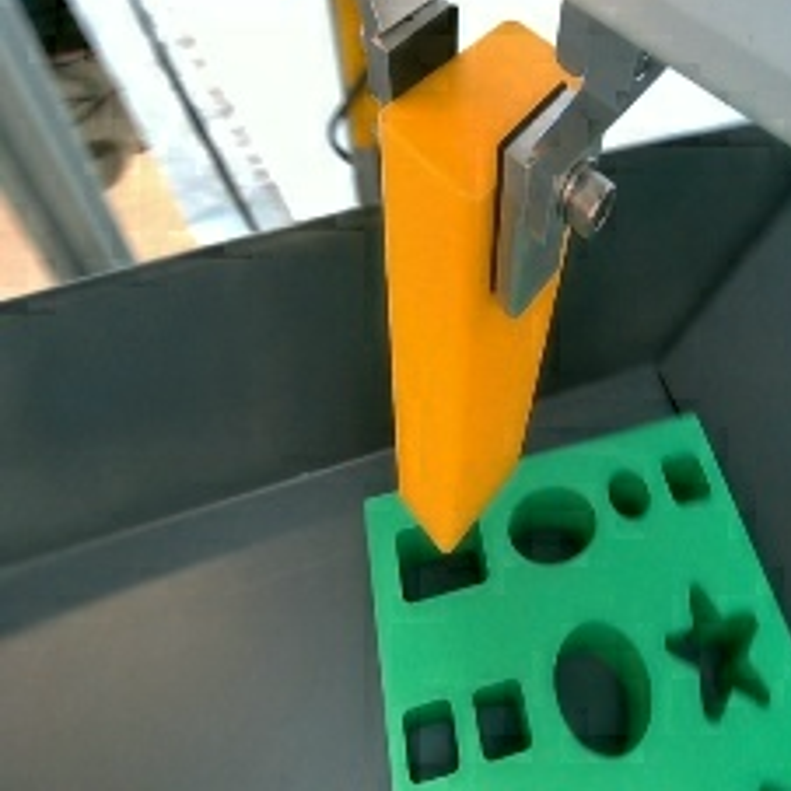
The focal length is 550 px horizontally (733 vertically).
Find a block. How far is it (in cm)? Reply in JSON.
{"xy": [614, 621], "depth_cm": 31.3}
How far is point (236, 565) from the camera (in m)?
0.381
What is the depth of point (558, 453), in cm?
36.2
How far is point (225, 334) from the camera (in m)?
0.342
